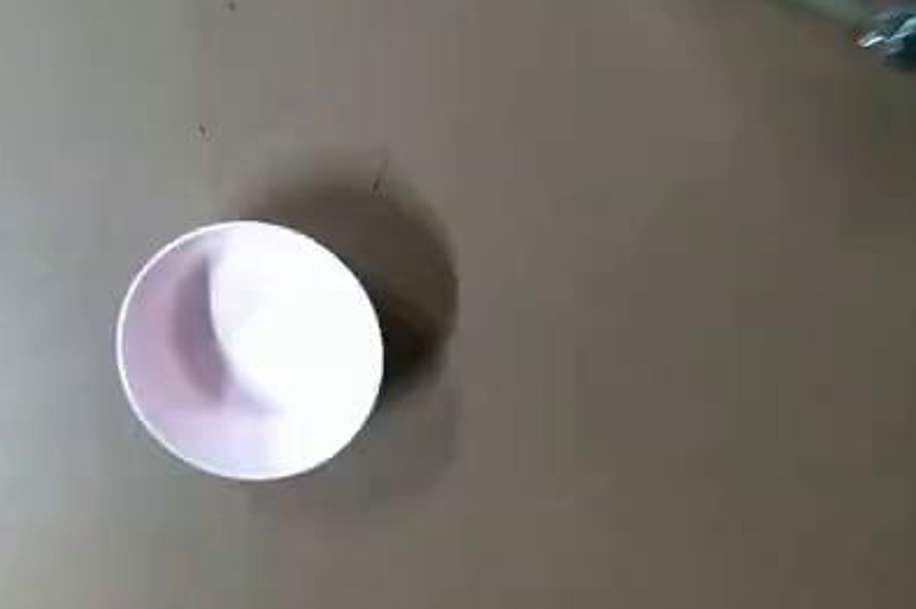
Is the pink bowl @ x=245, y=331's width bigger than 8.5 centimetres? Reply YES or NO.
YES
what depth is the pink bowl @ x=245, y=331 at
Maybe 18.4 inches.
